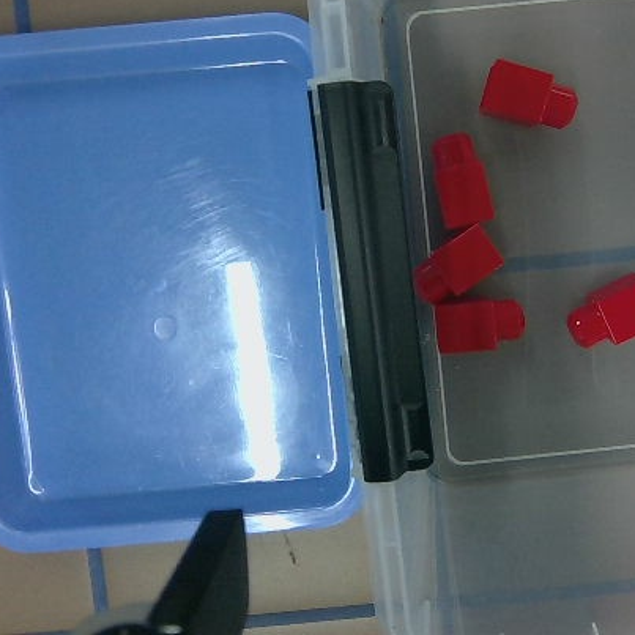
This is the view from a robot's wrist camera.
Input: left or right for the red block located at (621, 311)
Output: Going by the photo, right.
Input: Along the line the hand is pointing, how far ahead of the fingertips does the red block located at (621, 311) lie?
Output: 30.6 cm forward.
